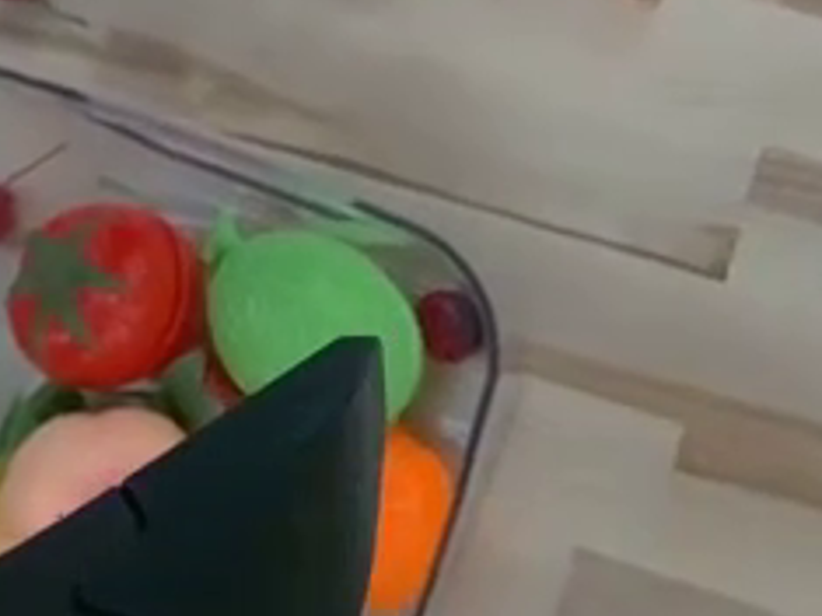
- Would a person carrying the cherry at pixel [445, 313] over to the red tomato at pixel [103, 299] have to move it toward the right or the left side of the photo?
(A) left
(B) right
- (A)
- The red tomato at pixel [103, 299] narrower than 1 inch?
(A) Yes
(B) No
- (B)
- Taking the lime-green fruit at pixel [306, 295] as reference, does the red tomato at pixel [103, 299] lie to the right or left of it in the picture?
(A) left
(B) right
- (A)
